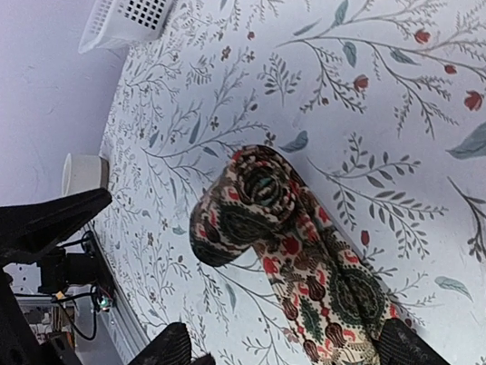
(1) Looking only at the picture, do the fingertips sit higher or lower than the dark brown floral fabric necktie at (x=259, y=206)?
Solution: lower
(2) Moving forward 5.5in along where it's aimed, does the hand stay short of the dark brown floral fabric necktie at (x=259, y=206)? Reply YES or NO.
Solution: NO
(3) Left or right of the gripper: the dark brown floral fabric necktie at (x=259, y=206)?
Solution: left
